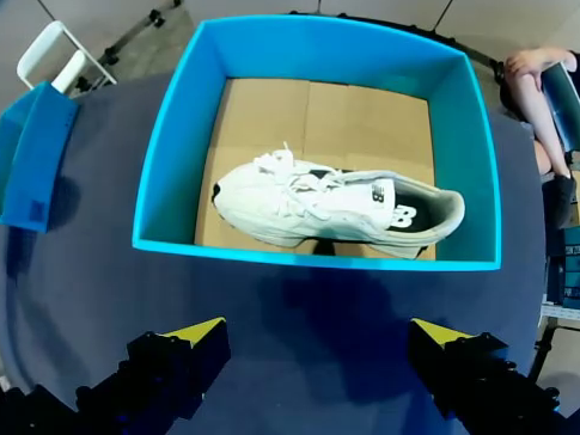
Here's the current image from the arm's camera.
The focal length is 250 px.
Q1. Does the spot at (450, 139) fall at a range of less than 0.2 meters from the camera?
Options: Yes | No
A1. No

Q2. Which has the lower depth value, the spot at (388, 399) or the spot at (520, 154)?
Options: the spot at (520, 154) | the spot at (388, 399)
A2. the spot at (388, 399)

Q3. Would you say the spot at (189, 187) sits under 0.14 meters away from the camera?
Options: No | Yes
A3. No

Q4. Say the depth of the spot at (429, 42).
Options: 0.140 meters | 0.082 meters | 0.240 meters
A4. 0.240 meters

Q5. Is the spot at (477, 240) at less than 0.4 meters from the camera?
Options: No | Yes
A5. Yes

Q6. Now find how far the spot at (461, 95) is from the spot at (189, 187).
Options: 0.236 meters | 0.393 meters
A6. 0.393 meters

